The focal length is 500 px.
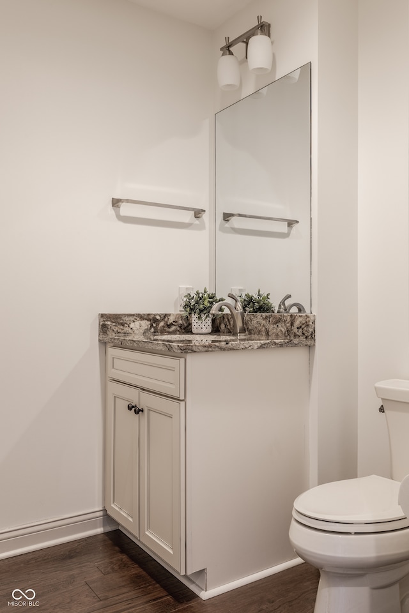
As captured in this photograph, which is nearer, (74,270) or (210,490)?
(210,490)

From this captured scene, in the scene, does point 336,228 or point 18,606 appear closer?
point 18,606

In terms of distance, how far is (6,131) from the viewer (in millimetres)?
2041

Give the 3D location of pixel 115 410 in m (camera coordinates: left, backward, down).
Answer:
(0.38, -2.16, 0.45)

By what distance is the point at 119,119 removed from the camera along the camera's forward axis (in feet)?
7.62

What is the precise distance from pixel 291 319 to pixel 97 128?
1.23 m

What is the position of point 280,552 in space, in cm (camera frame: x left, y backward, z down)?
(-29, -190, 93)

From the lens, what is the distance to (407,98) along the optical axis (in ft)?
6.18

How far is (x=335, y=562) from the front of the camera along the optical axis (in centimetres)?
132

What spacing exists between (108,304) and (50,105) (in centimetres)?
90

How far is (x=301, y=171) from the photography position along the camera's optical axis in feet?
6.73

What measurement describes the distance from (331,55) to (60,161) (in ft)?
3.97

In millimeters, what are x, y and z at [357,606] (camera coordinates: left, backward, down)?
(-423, -1379, 831)

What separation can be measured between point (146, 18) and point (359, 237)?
147 cm

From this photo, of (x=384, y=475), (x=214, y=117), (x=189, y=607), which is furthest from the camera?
(x=214, y=117)

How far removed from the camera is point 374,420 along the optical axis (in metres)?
2.01

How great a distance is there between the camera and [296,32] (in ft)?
6.71

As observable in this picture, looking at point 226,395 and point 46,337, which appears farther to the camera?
point 46,337

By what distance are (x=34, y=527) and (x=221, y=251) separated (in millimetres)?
1503

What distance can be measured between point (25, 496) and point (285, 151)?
1.82 meters

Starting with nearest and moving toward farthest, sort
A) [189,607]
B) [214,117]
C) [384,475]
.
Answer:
[189,607] < [384,475] < [214,117]

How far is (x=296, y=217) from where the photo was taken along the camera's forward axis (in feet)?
6.82

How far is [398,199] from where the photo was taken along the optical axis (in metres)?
1.93
